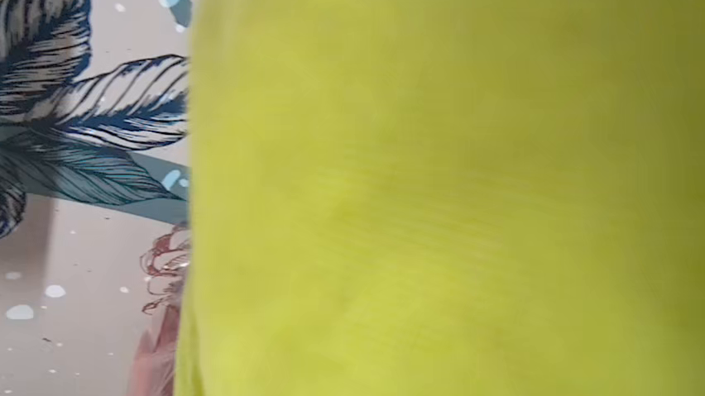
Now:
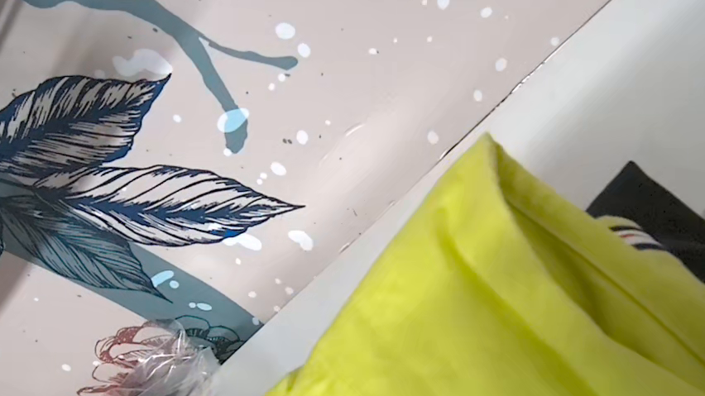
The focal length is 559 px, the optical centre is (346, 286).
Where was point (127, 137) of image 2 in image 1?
[83, 44]
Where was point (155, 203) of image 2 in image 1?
[136, 105]
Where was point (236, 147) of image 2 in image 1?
[185, 20]
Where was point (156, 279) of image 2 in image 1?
[166, 181]
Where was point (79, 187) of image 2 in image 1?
[63, 109]
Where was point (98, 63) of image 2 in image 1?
out of view
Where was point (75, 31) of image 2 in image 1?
out of view
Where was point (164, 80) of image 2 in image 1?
out of view
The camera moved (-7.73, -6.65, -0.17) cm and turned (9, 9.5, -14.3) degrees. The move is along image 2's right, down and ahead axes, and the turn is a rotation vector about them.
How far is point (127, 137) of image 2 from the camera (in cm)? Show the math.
Same point in image 1: (83, 44)
Lens distortion: small, but non-square pixels can throw off triangulation
Depth: about 49.2 cm
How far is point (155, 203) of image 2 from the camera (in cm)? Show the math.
Same point in image 1: (136, 105)
Lens distortion: small, but non-square pixels can throw off triangulation
Depth: about 54.1 cm
